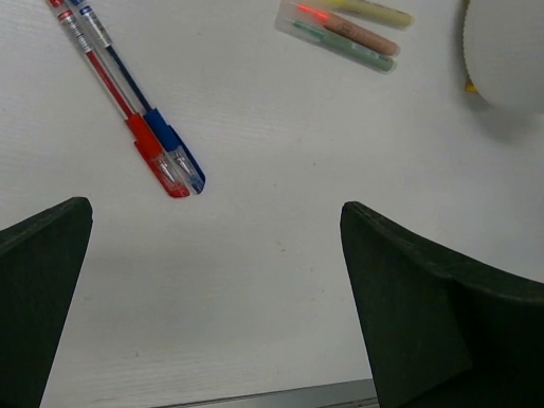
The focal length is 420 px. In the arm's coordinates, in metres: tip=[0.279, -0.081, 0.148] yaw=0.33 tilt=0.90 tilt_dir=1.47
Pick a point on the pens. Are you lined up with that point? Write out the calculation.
Pens: pixel (118, 91)
Where the gripper would land if lowered vertically: (124, 169)
Offset right in the image ≈ -0.004 m
Offset up in the image ≈ 0.049 m
Image right, in the arm's axes = (cos(yaw), sin(yaw)) = (cos(0.33), sin(0.33)) = (0.946, 0.324)
Image up, in the arm's axes = (-sin(yaw), cos(yaw)) = (-0.324, 0.946)
Move = offset right × image right + offset up × image up = -0.004 × (0.946, 0.324) + 0.049 × (-0.324, 0.946) = (-0.020, 0.045) m
Goal = tip + move = (0.279, -0.081) + (-0.020, 0.045) = (0.259, -0.036) m
Length of the move = √((-0.020)² + 0.045²) = 0.049 m
Lined up (within 0.02 m)? 0.049 ≥ 0.02, so no
